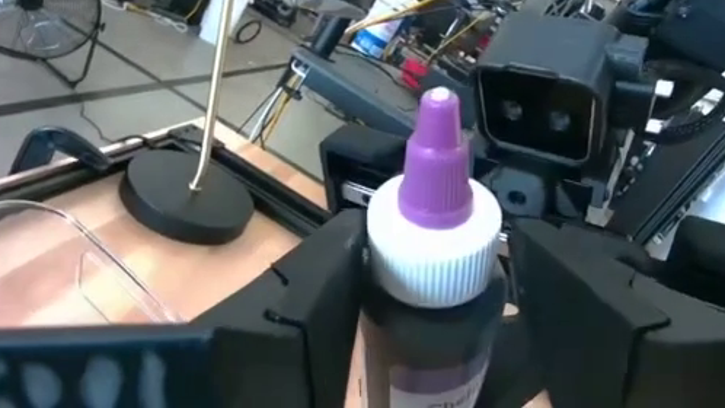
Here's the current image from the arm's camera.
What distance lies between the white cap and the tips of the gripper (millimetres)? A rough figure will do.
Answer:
14 millimeters
